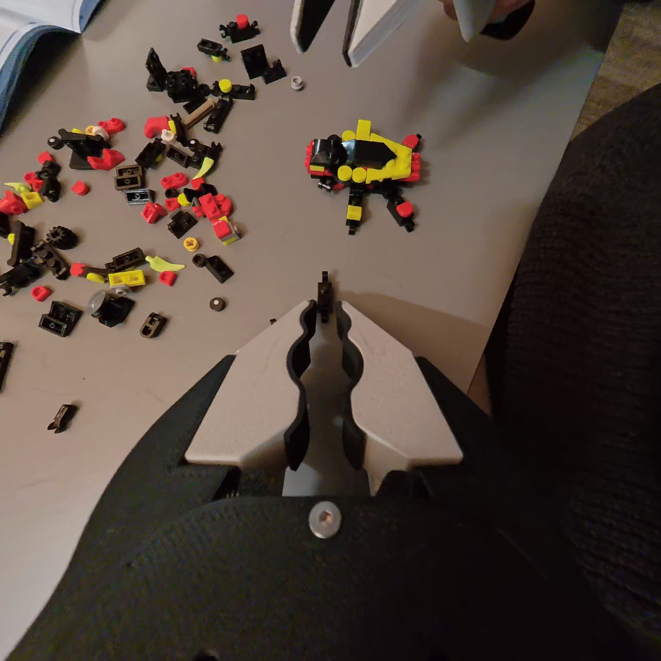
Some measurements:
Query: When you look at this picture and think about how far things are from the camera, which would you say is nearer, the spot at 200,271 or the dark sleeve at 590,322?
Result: The dark sleeve at 590,322
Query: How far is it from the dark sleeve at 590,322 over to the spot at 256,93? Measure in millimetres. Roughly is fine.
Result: Around 241 mm
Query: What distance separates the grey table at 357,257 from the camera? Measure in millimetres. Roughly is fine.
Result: Around 165 mm
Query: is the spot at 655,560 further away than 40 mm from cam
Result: Yes
